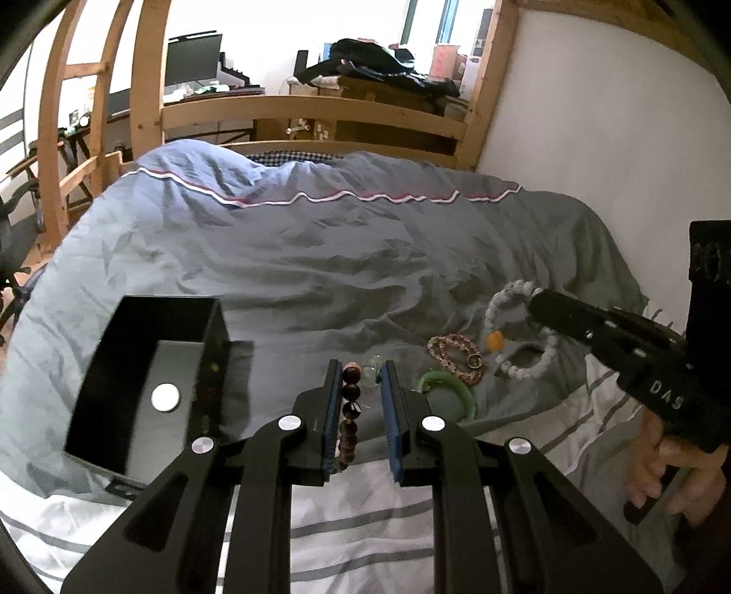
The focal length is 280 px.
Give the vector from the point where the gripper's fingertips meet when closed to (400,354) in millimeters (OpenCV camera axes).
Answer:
(41, 20, 172)

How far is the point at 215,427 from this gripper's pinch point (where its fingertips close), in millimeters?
157

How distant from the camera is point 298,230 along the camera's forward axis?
0.407 m

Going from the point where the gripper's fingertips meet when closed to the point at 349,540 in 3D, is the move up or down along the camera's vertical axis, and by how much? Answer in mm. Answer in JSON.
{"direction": "down", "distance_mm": 140}

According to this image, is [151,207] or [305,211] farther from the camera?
[305,211]

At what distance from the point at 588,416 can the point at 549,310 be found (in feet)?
0.976

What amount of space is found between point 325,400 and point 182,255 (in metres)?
0.331

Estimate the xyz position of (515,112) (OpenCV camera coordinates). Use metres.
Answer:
(0.534, -0.672, 0.710)

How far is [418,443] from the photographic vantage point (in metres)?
0.073

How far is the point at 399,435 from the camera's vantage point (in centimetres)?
7.5

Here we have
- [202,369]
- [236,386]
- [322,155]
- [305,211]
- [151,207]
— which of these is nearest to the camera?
[202,369]

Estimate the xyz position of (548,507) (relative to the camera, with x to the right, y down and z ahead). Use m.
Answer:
(0.047, 0.052, 0.045)

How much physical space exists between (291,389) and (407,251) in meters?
0.246

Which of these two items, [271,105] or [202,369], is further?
[271,105]

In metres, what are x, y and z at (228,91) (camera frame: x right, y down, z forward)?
(-0.719, -1.132, 1.053)

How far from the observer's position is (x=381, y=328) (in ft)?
1.046

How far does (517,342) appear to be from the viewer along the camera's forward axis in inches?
12.68

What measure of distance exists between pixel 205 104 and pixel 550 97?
102.3 cm

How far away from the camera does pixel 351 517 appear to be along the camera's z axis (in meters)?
0.167

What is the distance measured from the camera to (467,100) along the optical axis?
2.646 ft

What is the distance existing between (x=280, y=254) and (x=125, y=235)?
0.232 m

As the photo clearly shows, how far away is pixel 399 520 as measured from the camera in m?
0.168

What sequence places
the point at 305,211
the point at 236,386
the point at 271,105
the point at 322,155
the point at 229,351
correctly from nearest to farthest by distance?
the point at 236,386 < the point at 229,351 < the point at 305,211 < the point at 271,105 < the point at 322,155

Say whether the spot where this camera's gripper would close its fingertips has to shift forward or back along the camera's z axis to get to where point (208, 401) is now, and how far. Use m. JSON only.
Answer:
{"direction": "forward", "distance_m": 0.059}

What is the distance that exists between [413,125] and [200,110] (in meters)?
0.651

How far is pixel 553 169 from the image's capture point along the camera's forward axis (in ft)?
2.181

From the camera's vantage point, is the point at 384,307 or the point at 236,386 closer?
the point at 236,386
